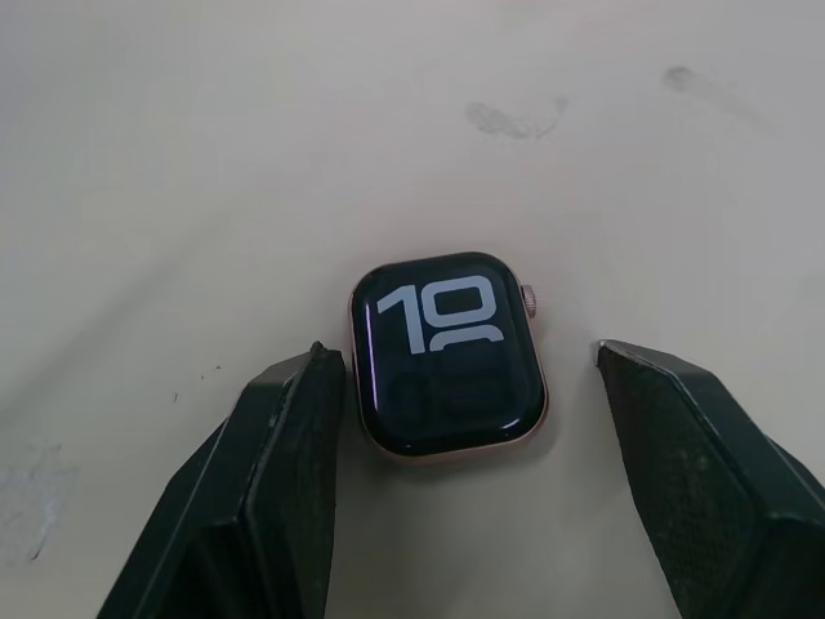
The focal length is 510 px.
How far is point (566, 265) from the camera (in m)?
0.11
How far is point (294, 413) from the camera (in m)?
0.07
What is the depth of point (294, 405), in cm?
7.7
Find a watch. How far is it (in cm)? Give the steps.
Position in the image: (445, 357)
Edge pixels: (433, 258), (462, 456)
Size in the image = sqrt((462 - 433)^2 + (456 - 258)^2) = 200 px
Physical size ≈ 3.8 cm
Distance = focal length * physical size / size in the image = 510 * 3.8 / 200 = 9.7 cm
